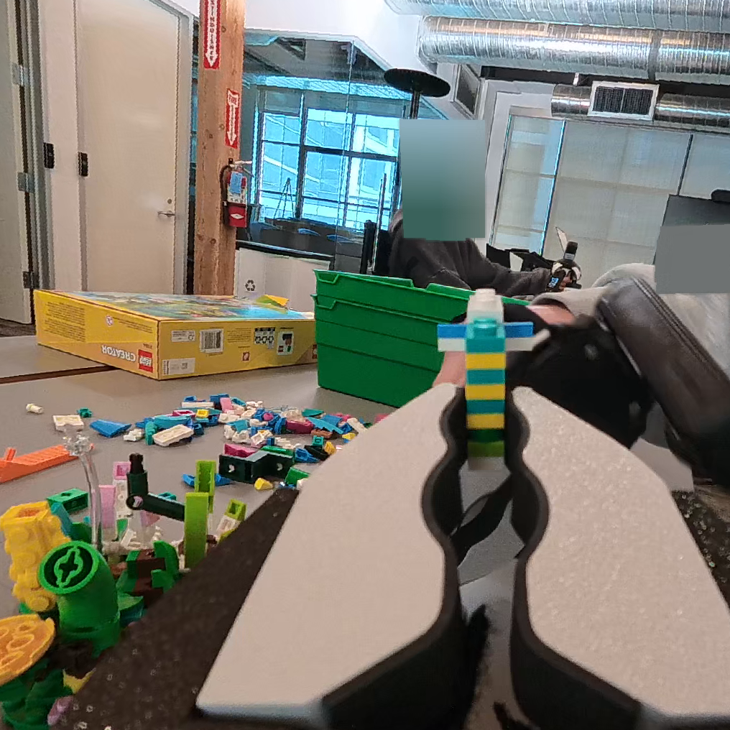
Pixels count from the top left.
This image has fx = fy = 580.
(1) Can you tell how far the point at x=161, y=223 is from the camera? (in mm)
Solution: Roughly 5384 millimetres
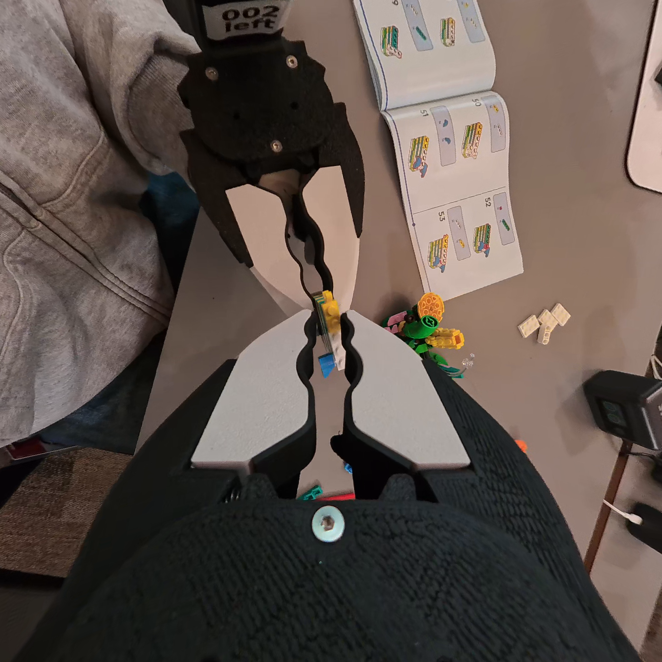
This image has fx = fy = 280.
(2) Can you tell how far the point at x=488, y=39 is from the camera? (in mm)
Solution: Roughly 271 millimetres
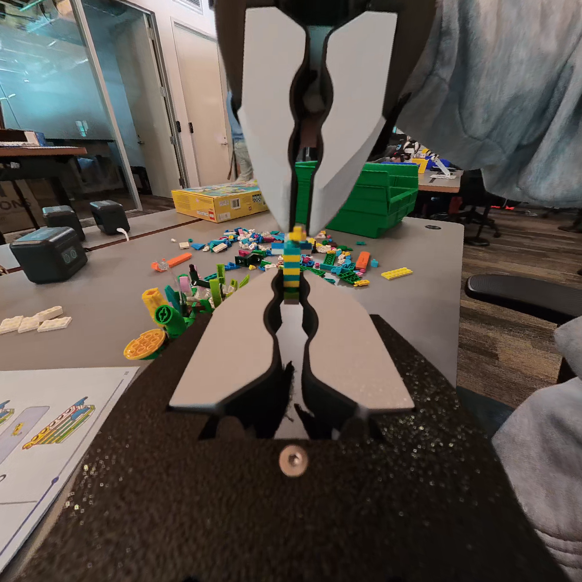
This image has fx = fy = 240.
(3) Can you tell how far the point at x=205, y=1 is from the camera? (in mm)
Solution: Roughly 3743 millimetres
